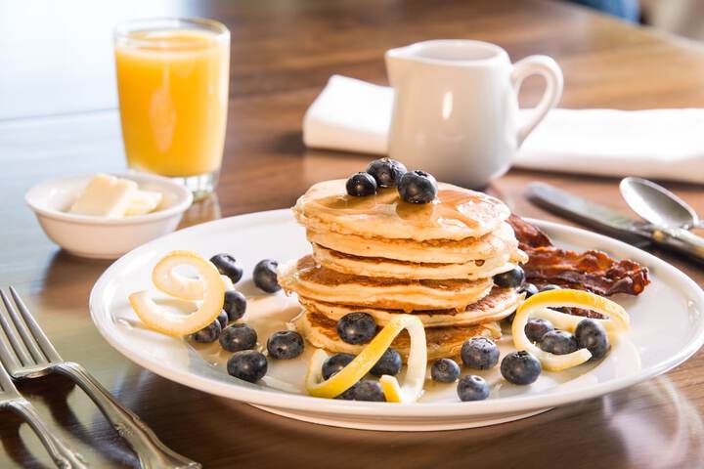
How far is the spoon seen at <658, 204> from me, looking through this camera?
Its depth is about 81.8cm.

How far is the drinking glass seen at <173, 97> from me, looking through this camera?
Its depth is about 86.2cm.

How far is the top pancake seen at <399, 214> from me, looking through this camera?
Its depth is about 68.0cm.

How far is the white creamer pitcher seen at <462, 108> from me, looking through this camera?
Its depth is about 86.5cm.

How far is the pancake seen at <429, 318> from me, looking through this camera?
Its depth is about 68.2cm.

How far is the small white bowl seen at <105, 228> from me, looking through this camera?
Its depth is about 76.7cm.

